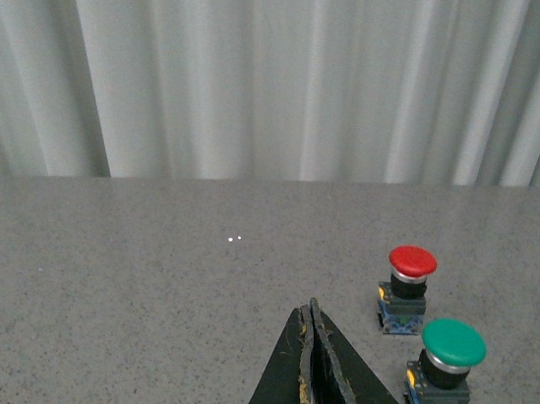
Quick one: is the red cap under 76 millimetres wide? Yep.
